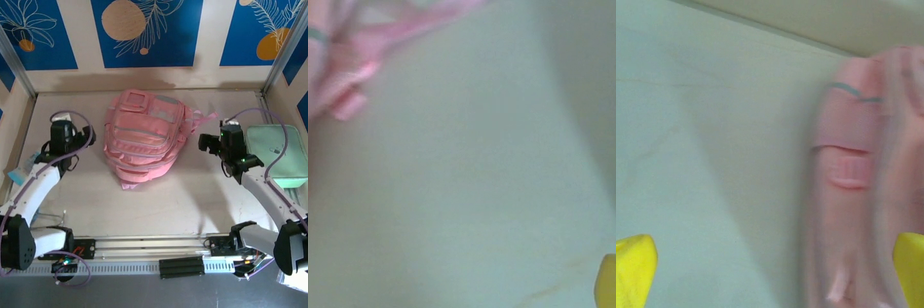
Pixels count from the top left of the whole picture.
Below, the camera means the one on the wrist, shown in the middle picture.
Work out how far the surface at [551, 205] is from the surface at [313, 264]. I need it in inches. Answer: 6.2 inches
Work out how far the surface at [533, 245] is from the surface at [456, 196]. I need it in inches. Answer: 2.2 inches
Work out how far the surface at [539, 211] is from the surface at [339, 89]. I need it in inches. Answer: 6.3 inches
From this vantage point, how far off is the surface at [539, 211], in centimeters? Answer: 26.9 centimeters
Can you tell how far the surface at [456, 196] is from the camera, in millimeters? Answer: 272 millimeters
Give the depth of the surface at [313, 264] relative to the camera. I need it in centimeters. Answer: 25.4 centimeters
